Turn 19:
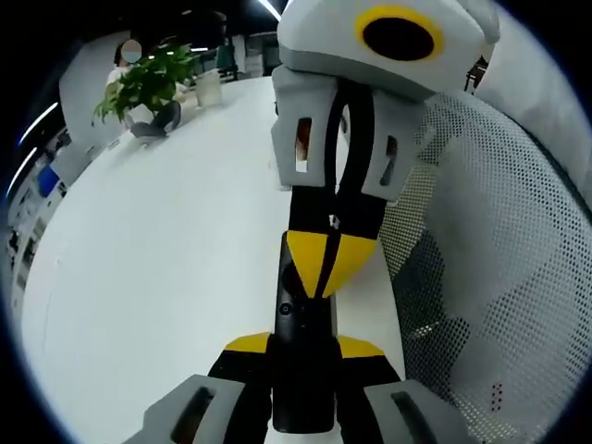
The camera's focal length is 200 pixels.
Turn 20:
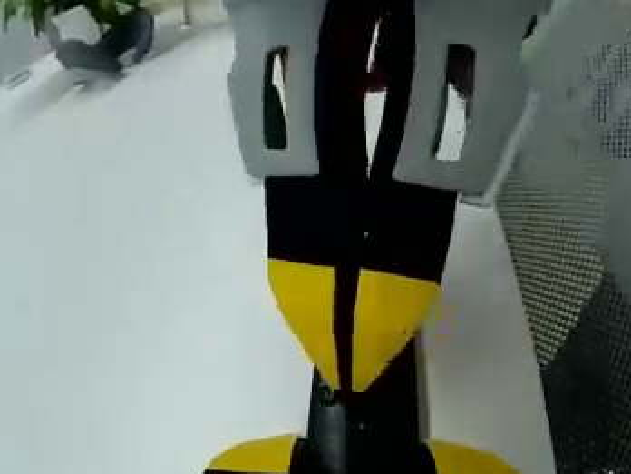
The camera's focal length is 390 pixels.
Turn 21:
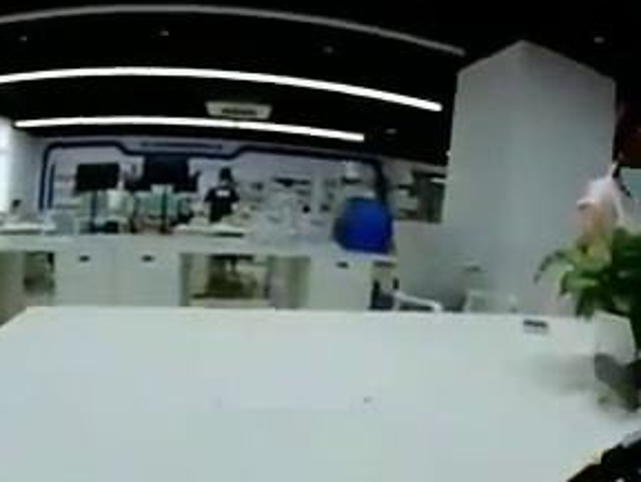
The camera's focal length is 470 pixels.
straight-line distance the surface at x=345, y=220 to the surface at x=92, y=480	2666 mm
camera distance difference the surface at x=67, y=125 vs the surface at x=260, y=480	4083 mm
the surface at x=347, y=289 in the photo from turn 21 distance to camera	2575 mm
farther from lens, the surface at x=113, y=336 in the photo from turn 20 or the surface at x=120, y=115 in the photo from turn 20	the surface at x=120, y=115 in the photo from turn 20
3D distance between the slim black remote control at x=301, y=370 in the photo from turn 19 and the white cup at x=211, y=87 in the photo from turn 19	731 mm
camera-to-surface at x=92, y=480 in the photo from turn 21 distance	376 mm
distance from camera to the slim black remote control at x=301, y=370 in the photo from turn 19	99 mm
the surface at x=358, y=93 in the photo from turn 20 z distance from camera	109 mm
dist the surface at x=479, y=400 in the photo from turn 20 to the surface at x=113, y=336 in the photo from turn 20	183 mm
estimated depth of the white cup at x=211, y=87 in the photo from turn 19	444 mm
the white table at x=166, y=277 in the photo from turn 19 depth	162 mm
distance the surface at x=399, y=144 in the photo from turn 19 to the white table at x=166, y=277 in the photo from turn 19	229 mm
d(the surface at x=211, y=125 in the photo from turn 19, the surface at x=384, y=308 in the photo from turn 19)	518 mm
